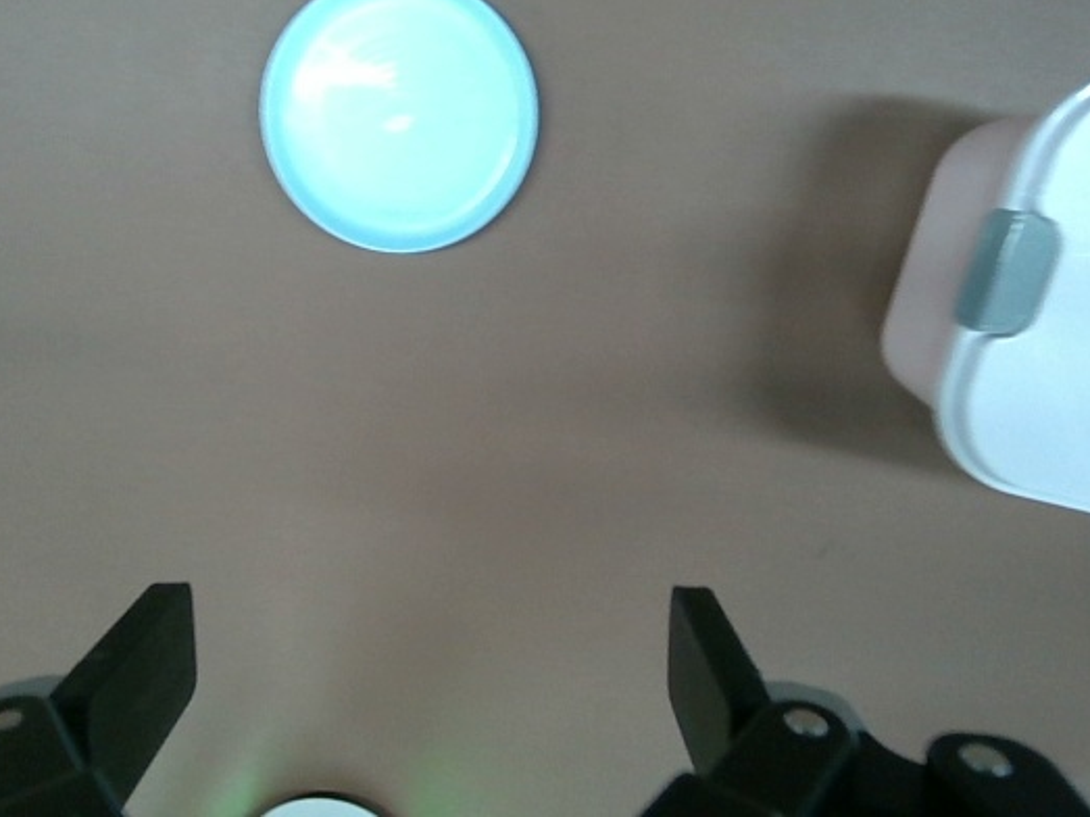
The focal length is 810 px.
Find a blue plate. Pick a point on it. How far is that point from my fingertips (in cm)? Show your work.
Where the fingertips would meet: pixel (431, 631), depth ≈ 16.4 cm
Blue plate: pixel (399, 82), depth ≈ 54.9 cm
Ahead = object depth - fingertip depth = 54.9 - 16.4 = 38.5 cm
Right of the fingertips ≈ -4.6 cm
Down from the fingertips ≈ -22.8 cm
Total distance = sqrt(ahead^2 + right^2 + down^2) = sqrt(38.5^2 + (-4.6)^2 + (-22.8)^2) = 45.0 cm
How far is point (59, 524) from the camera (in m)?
0.642
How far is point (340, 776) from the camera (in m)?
0.688
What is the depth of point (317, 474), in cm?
62.6
